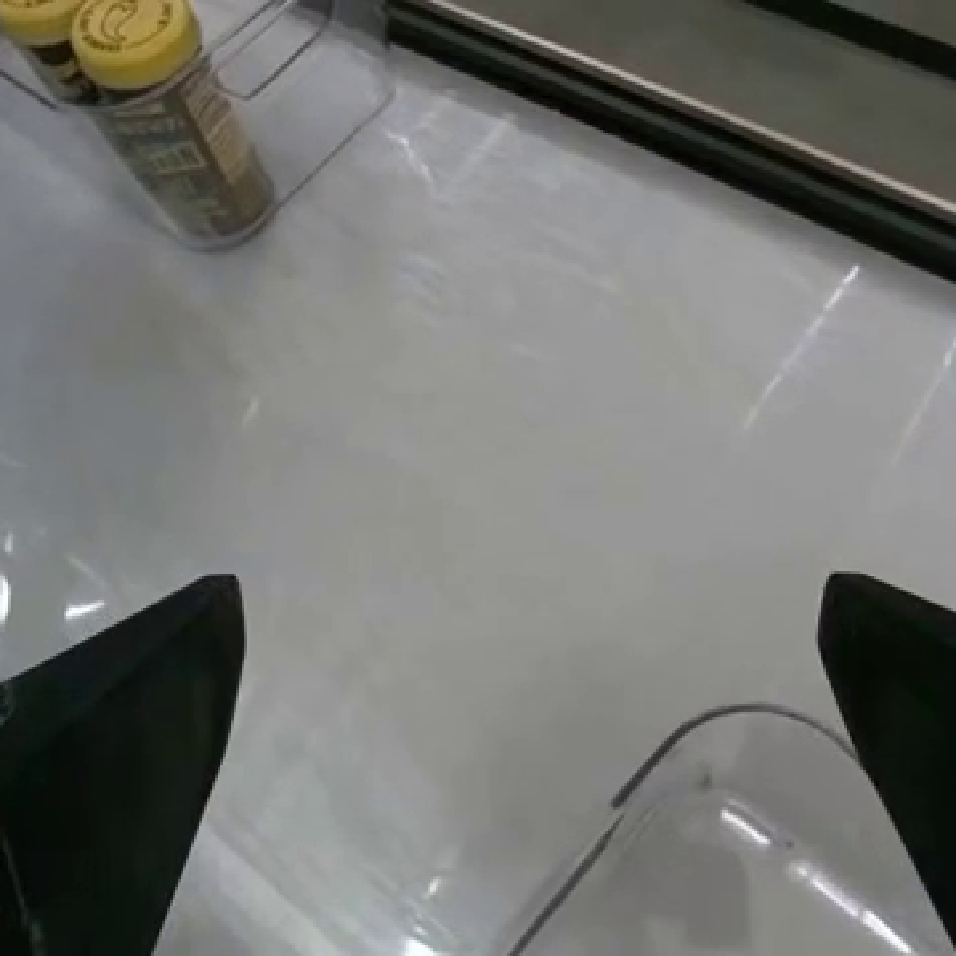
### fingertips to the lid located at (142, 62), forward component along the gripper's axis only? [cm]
approximately 27.2cm

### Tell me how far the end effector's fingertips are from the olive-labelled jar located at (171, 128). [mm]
approximately 334mm

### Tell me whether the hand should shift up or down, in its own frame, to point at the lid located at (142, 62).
up

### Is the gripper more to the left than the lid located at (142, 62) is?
no

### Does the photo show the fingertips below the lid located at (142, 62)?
yes

